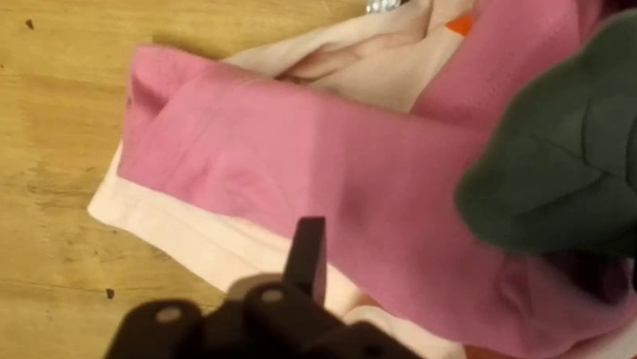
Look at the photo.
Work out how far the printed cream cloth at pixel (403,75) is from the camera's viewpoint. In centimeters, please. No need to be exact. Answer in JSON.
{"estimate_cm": 23}
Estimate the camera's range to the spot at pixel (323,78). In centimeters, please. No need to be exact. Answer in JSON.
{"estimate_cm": 24}
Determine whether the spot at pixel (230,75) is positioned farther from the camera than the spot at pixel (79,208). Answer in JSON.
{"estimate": false}
